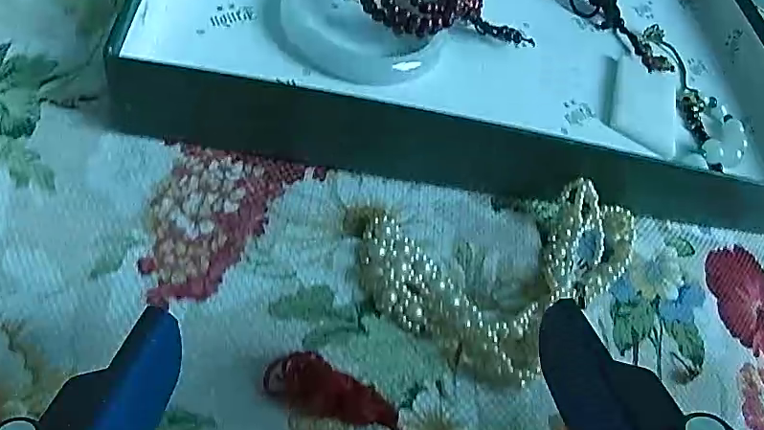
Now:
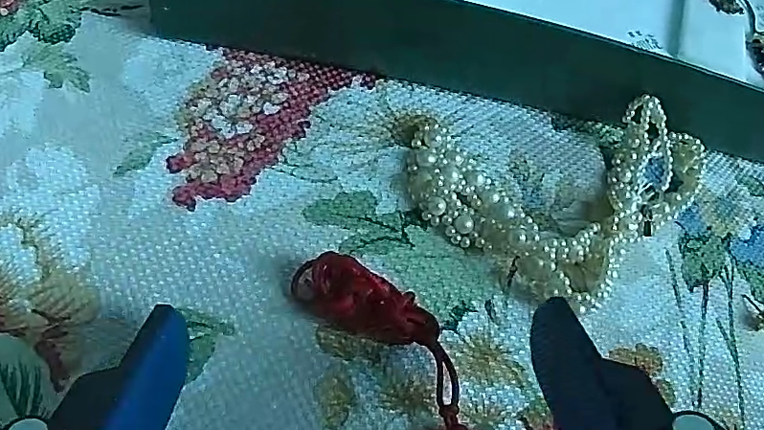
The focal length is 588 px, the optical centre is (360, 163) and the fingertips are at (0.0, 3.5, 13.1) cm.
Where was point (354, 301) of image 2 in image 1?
[320, 390]
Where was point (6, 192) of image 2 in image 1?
out of view
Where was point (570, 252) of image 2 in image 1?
[510, 332]
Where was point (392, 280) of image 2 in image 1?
[352, 368]
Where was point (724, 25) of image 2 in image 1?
[656, 85]
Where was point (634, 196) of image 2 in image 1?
[568, 273]
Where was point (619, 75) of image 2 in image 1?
[555, 162]
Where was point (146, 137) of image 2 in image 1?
[115, 239]
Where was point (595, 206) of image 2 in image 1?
[532, 285]
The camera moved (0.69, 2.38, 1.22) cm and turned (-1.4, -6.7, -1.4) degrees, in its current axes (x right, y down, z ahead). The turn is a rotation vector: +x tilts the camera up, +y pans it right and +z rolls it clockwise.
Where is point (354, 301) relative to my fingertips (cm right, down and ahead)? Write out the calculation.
Match in image 1: (320, 390)
Lens distortion: too large to triangulate
Depth ≈ 12.9 cm
Right of the camera = (x - centre x) * depth / focal length = (354 - 360) * 12.9 / 588 = -0.1 cm
Down from the camera = (y - centre y) * depth / focal length = (301 - 163) * 12.9 / 588 = 3.0 cm
Offset = (right, down, depth) - fingertips = (-0.1, 3.0, 12.9) - (0.0, 3.5, 13.1) = (-0.1, -0.5, -0.2) cm
Between the fingers? yes
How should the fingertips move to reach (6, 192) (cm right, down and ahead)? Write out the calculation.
Match in image 1: out of view, so can't triangulate
Depth ≈ 13.8 cm
Right of the camera ≈ -9.6 cm
Down from the camera ≈ 0.8 cm
Offset = (right, down, depth) - fingertips = (-9.6, 0.8, 13.8) - (0.0, 3.5, 13.1) = (-9.6, -2.7, 0.7) cm
Between the fingers? no
